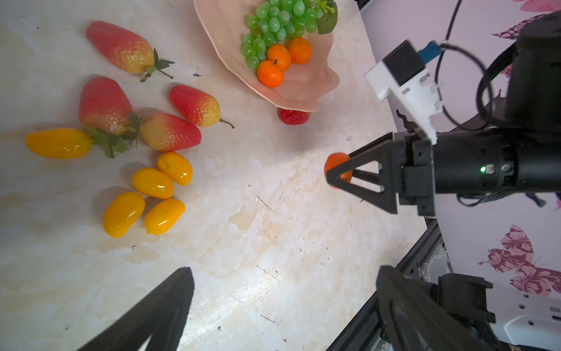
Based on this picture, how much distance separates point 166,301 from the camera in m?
0.08

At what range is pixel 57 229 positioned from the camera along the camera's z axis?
16.4 cm

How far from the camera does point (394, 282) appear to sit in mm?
80

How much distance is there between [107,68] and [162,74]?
51 mm

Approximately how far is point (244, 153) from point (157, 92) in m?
0.12

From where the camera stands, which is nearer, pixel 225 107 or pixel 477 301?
pixel 225 107

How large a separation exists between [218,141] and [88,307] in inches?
7.51

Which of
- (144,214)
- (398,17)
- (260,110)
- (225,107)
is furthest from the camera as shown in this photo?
(398,17)

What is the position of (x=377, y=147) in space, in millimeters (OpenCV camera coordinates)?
(92, -19, 189)

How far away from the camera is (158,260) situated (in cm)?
19.9

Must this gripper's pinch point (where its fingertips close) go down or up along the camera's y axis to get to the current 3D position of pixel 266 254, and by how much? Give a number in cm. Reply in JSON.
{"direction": "down", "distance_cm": 6.0}

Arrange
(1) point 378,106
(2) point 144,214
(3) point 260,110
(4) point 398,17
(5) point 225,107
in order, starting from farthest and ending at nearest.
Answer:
(4) point 398,17, (1) point 378,106, (3) point 260,110, (5) point 225,107, (2) point 144,214

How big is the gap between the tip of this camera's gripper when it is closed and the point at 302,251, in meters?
0.22

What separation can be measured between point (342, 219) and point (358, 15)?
23.97 inches

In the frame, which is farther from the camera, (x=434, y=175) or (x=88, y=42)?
(x=88, y=42)

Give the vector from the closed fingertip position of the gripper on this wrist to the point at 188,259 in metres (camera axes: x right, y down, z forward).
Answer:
(-0.103, 0.043, 0.120)

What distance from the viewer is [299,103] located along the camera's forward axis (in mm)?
300

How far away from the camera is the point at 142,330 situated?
0.220ft

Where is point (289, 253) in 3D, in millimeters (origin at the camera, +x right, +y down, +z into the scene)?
(10, 118, 291)

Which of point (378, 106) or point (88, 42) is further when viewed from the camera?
point (378, 106)

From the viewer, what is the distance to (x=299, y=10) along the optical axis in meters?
0.30

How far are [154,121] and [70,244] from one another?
12.1cm

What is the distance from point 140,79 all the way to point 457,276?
1.931ft

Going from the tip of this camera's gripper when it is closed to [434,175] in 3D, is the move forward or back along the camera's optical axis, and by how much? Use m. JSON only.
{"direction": "forward", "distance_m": 0.078}

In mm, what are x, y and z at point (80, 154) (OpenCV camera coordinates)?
(-178, -11, 172)

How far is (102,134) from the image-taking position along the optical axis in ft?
0.58

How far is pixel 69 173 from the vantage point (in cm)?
17.5
